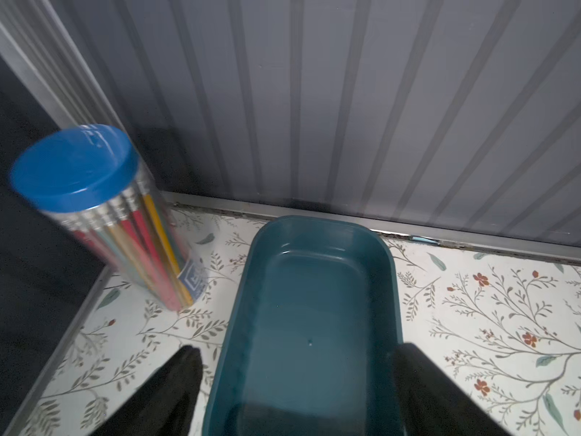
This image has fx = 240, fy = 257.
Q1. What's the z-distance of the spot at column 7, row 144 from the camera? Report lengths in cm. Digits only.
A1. 25.8

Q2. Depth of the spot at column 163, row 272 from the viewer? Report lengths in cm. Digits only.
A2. 24.3

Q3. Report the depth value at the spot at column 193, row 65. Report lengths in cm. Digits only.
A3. 27.0

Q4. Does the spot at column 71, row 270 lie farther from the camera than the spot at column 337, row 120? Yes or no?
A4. Yes

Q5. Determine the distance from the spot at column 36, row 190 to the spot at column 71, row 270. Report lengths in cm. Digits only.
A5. 26.2

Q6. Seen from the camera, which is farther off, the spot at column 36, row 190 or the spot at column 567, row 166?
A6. spot at column 567, row 166

